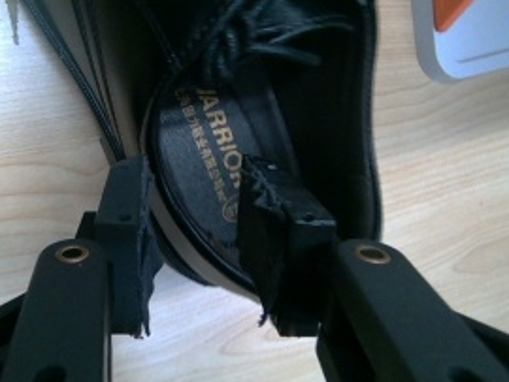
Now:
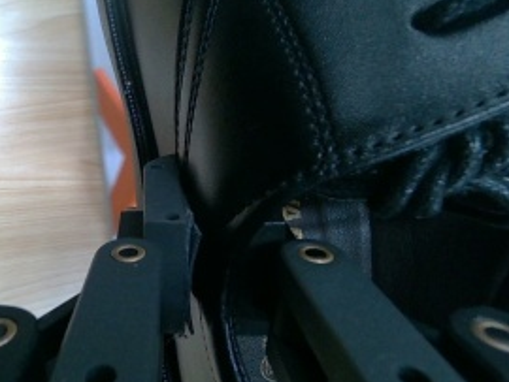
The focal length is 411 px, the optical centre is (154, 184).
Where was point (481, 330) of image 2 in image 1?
on the gripper
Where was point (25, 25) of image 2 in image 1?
out of view
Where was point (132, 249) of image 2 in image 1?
on the gripper
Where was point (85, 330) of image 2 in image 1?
on the gripper
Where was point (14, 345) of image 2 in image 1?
on the gripper
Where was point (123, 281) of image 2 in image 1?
on the gripper
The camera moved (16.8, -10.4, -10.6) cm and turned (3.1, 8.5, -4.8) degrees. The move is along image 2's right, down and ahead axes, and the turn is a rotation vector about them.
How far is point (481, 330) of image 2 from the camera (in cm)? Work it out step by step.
Match in image 1: it moves with the camera, so can't triangulate
Estimated depth ≈ 5.9 cm
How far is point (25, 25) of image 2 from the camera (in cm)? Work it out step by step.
Match in image 1: out of view, so can't triangulate
Estimated depth ≈ 32.4 cm
